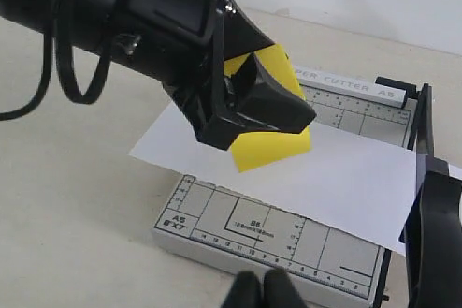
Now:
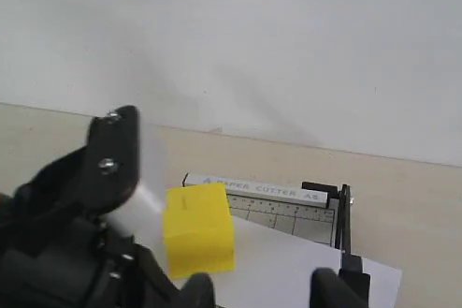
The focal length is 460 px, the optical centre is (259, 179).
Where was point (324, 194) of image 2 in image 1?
[402, 92]
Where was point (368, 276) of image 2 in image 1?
[460, 181]
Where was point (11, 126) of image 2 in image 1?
out of view
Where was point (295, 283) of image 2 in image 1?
[358, 184]
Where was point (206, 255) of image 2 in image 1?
[265, 143]
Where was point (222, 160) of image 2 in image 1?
[286, 46]
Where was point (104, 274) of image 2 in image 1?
moved
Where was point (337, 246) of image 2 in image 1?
[411, 150]
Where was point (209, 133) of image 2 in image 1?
[274, 14]
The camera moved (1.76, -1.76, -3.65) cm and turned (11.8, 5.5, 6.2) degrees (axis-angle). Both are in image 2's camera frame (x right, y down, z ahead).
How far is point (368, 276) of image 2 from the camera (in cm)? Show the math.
In image 1: (460, 181)
Lens distortion: small
With the camera's turn undone = (460, 181) rotated by (-11.8, -5.5, -6.2) degrees = (416, 256)
Parallax in x = 416 - 368 = 48 px
Pixels from centre = 416 - 259 = 157 px
Depth = (focal length · move right - pixels from centre · move ahead) / parallax = (460 · 1.76 - 157 · (-3.65)) / 48 = (809.6 - (-573.05)) / 48 = 1382.65 / 48 = 28.8 cm
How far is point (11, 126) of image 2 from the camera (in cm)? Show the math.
In image 1: out of view, so can't triangulate
Depth by eye ≈ 69.8 cm
